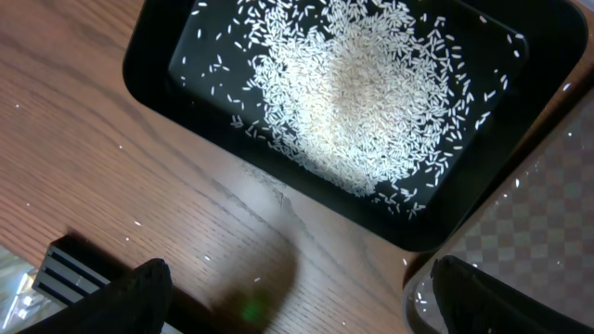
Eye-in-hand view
How far across, left or right, is the black tray at <548, 19> from the jaws (centimeters)? Answer: 16.1 cm right
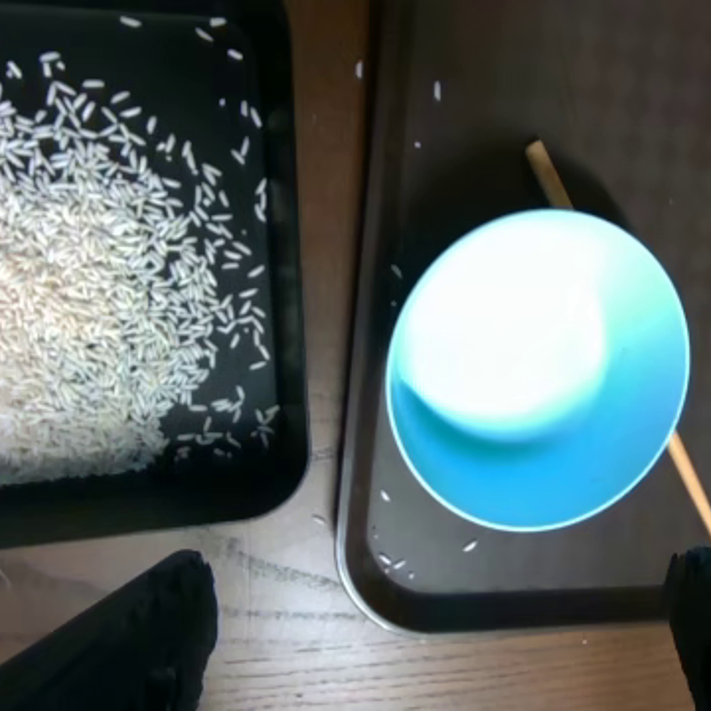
How far across, left or right, is the black tray at <627, 79> from the jaws (centimeters)? Answer: 8.1 cm right
